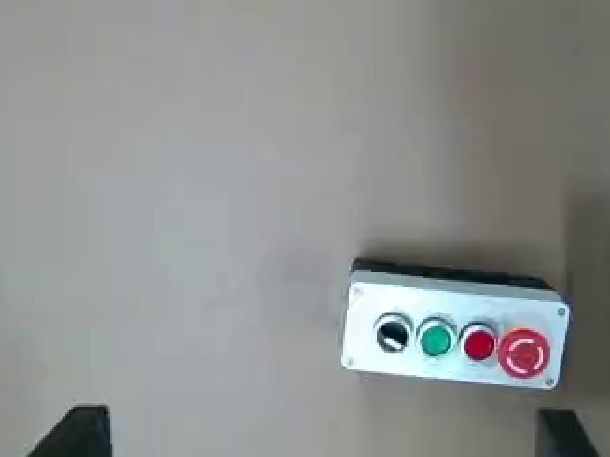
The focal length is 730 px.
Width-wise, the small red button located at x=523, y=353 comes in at 1.5 inches.
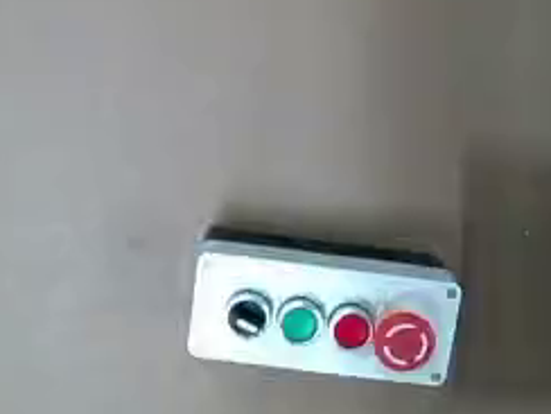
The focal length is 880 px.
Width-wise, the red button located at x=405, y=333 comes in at 1.4 inches.
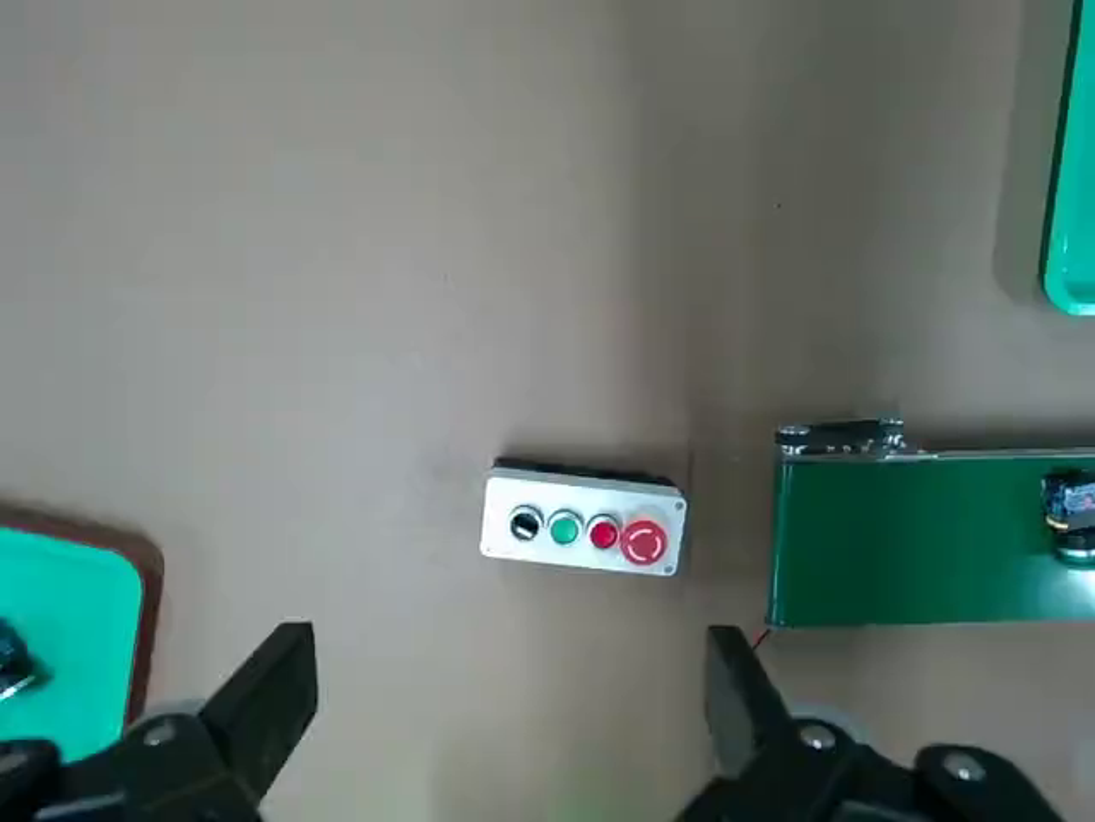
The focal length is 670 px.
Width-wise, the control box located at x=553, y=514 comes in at 3.2 inches.
